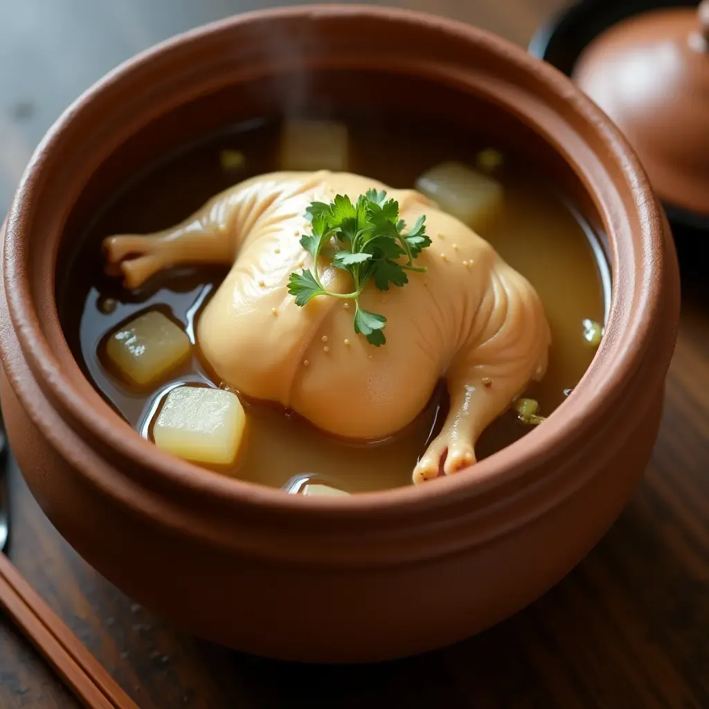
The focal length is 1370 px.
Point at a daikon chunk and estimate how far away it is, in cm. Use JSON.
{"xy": [201, 424], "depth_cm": 53.6}
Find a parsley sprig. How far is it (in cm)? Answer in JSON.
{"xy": [360, 252], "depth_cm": 53.0}
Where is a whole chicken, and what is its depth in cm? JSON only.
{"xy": [320, 334], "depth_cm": 53.0}
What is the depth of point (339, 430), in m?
0.54
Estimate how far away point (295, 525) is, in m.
0.46
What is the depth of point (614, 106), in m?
0.70
